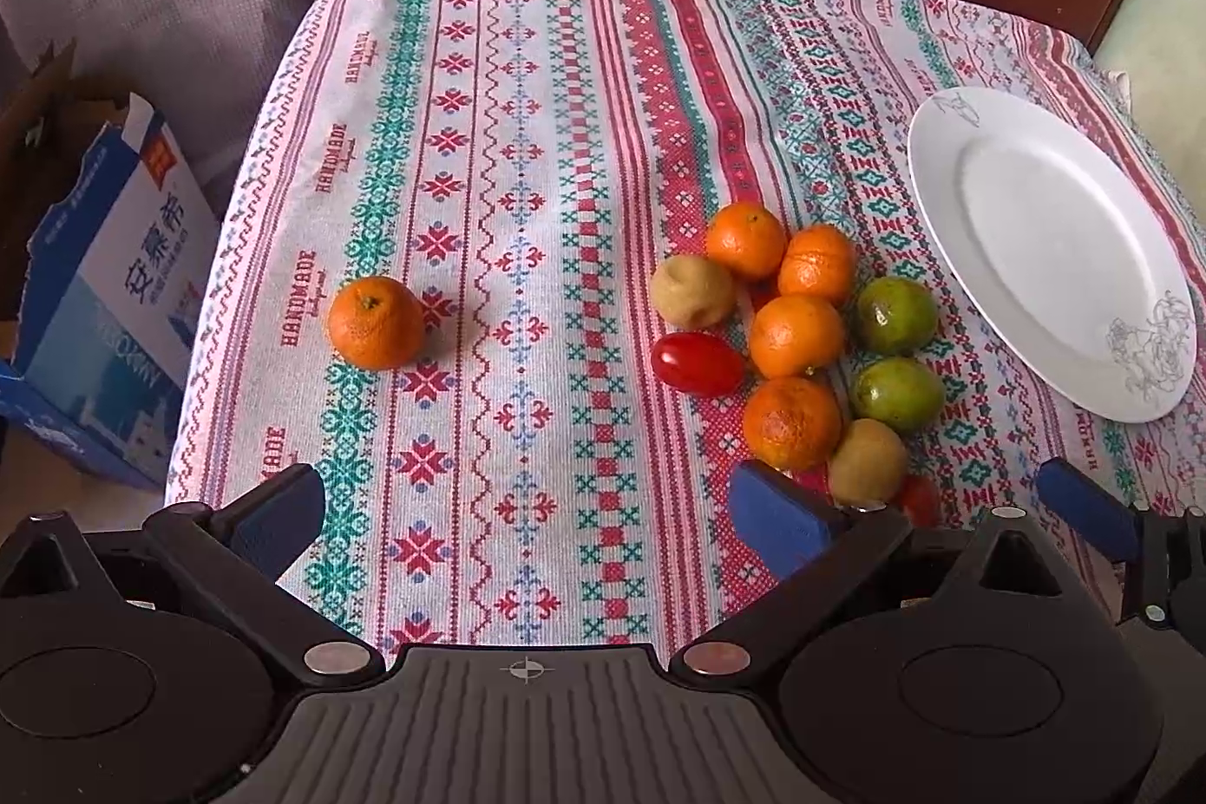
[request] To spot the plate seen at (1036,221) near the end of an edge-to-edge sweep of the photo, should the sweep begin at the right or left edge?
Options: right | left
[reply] left
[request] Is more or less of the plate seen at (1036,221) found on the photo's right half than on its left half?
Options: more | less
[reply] more
